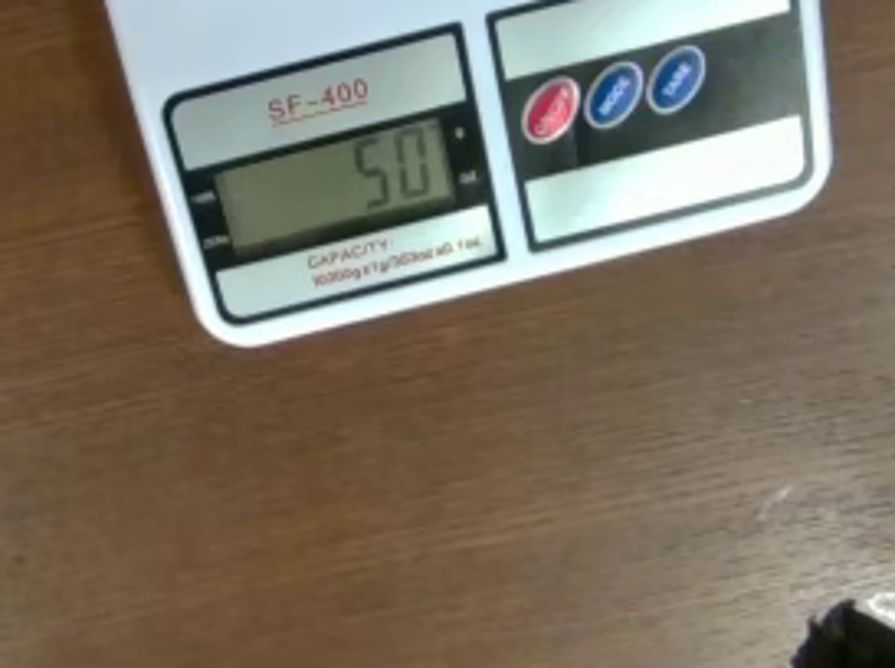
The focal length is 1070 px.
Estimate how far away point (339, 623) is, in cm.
28.3
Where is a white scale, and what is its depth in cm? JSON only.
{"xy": [470, 31], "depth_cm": 23.3}
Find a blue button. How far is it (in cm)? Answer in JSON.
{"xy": [683, 70], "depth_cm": 23.8}
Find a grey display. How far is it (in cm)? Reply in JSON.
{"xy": [375, 178], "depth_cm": 24.2}
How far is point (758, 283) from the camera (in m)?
0.268
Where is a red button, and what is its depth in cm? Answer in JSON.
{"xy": [552, 106], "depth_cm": 23.9}
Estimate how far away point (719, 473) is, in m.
0.277
